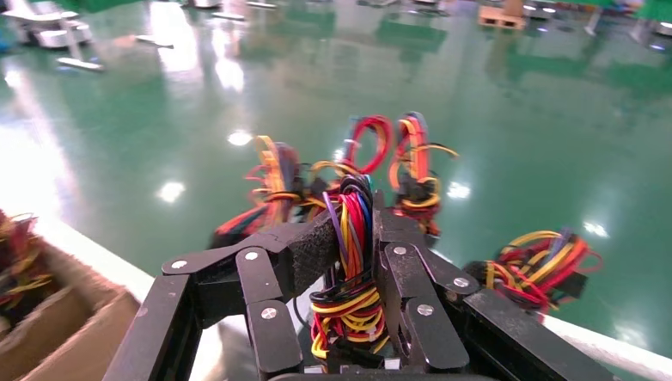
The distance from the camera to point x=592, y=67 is 3768 millimeters.
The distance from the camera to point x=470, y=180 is 2264 millimeters.
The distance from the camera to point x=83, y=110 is 2696 millimeters.
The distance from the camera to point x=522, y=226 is 1960 millimeters.
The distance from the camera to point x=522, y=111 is 2971 millimeters.
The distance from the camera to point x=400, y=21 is 4801 millimeters.
